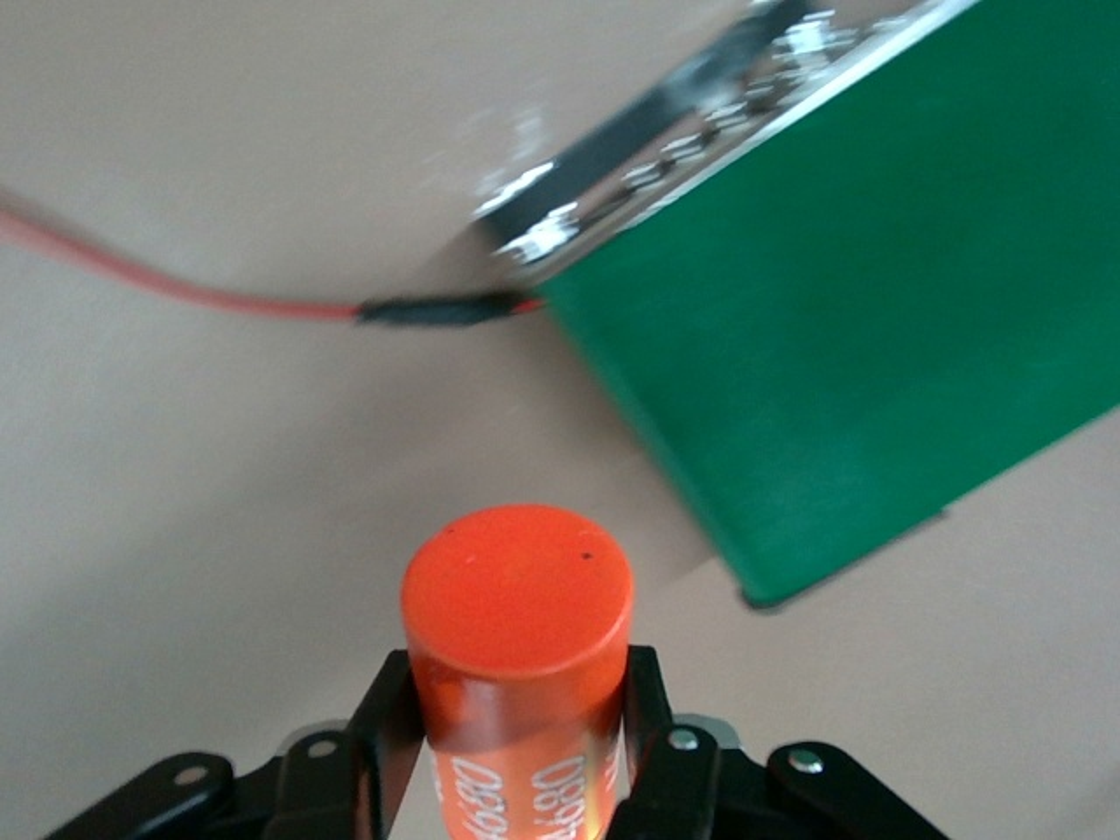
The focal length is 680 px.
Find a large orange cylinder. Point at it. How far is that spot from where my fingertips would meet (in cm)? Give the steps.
Where the fingertips would meet: at (522, 684), depth ≈ 16.4 cm
Large orange cylinder: at (518, 648), depth ≈ 12.1 cm
Forward = object depth − fingertip depth = 12.1 − 16.4 = -4.3 cm
Right of the fingertips ≈ 0.2 cm
Down from the fingertips ≈ -2.3 cm
Distance = √(forward² + right² + down²) = √((-4.3)² + 0.2² + (-2.3)²) = 4.9 cm
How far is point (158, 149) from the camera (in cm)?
23.1
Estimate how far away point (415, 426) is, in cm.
28.3
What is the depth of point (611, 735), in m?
0.14
